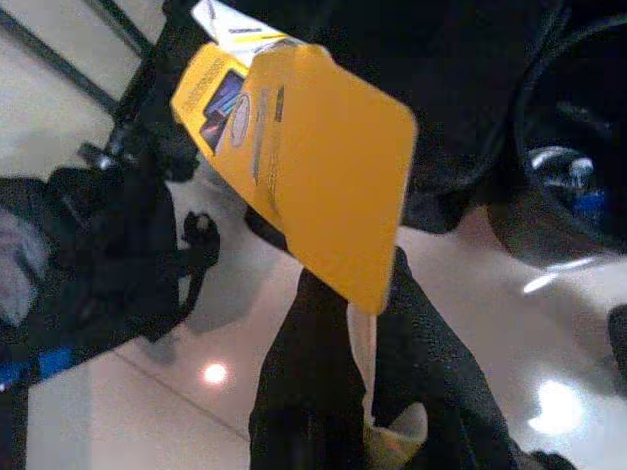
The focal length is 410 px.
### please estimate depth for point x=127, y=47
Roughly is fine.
That's 72 centimetres.

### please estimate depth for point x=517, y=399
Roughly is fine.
That's 59 centimetres.

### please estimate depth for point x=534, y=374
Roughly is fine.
That's 59 centimetres.

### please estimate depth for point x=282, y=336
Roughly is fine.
That's 7 centimetres.

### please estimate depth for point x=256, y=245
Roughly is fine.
That's 71 centimetres.

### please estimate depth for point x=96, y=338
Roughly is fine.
That's 58 centimetres.

